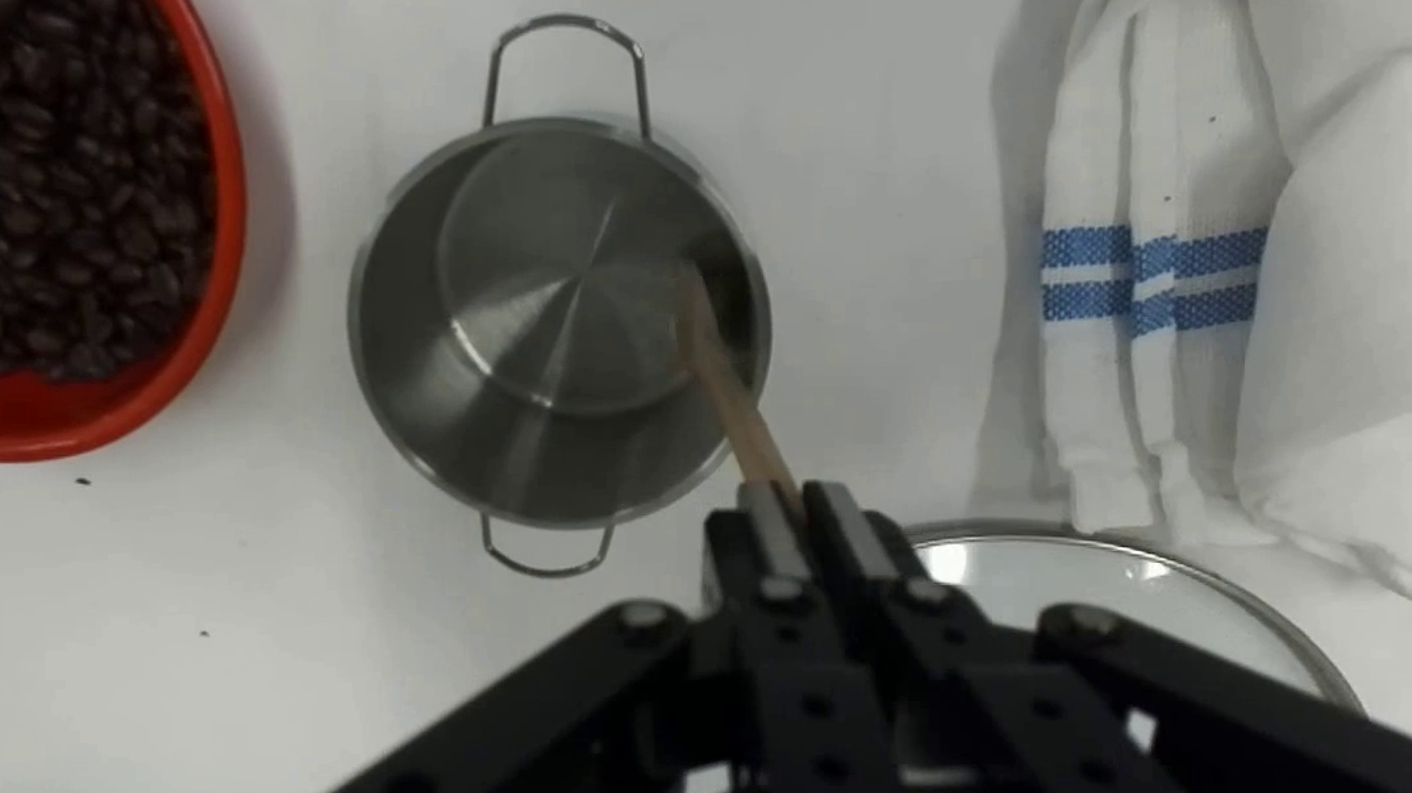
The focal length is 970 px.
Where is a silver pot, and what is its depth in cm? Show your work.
Pixel: (523, 471)
Edges: (362, 394), (713, 197)
Apparent size = sqrt((713 - 362)**2 + (394 - 197)**2) = 403 px
True size ~ 10.4 cm
Depth = focal length * true size / apparent size = 970 * 10.4 / 403 = 25.0 cm
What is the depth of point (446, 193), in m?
0.25
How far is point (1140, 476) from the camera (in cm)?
26.2
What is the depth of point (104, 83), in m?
0.26
